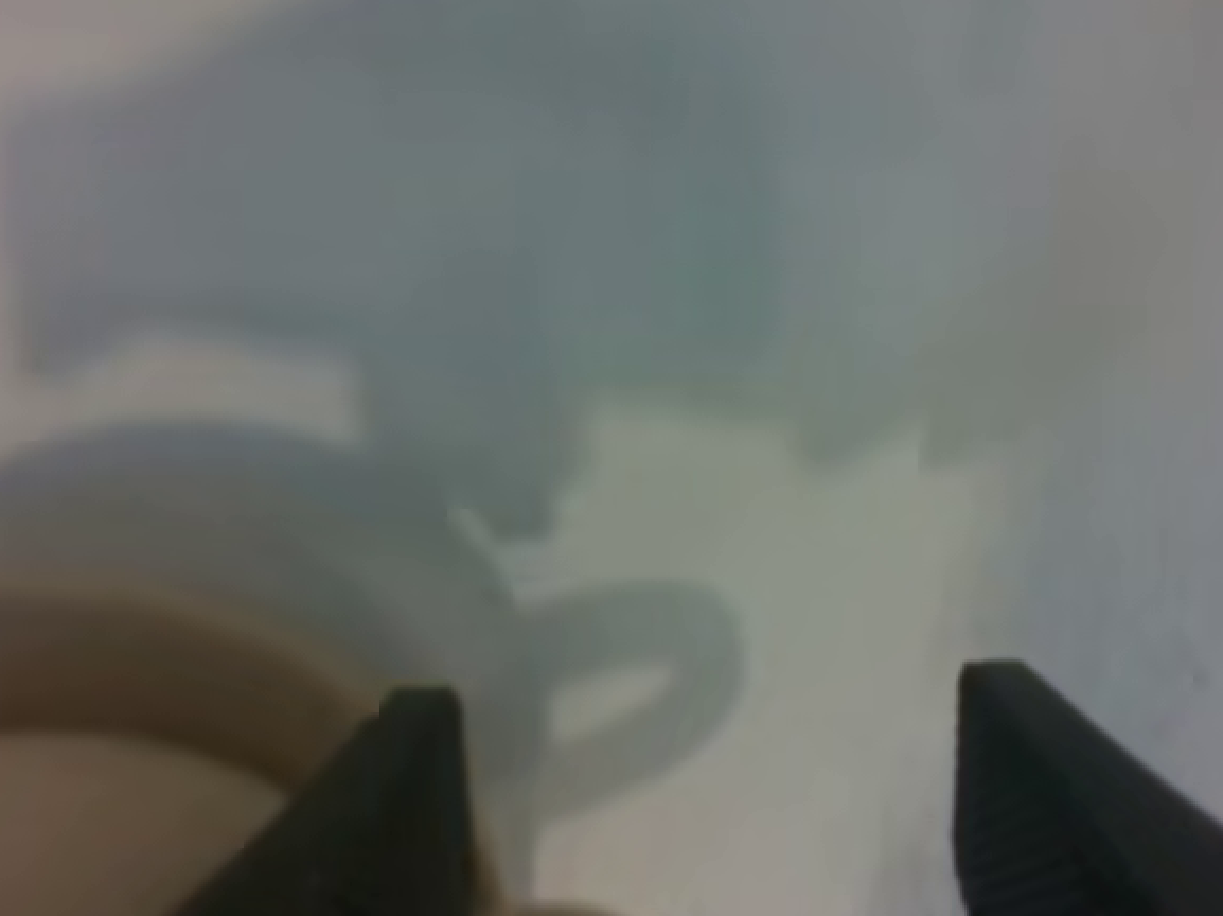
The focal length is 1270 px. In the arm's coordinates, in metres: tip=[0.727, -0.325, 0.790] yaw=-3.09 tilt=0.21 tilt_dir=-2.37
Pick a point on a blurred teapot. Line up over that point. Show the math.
Blurred teapot: at (123, 747)
Spot straight below the gripper: (627, 571)
Offset right in the image ~ -0.063 m
Offset up in the image ~ -0.019 m
Image right, in the arm's axes = (cos(yaw), sin(yaw)) = (cos(-3.09), sin(-3.09)) = (-0.999, -0.052)
Image up, in the arm's axes = (-sin(yaw), cos(yaw)) = (0.052, -0.999)
Move = offset right * image right + offset up * image up = -0.063 * (-0.999, -0.052) + (-0.019) * (0.052, -0.999) = (0.062, 0.022) m
New position = tip + move = (0.727, -0.325) + (0.062, 0.022) = (0.789, -0.303) m
Distance to move = sqrt(0.062**2 + 0.022**2) = 0.066 m
Lined up before moving (within 0.02 m)? 0.066 >= 0.02, so no
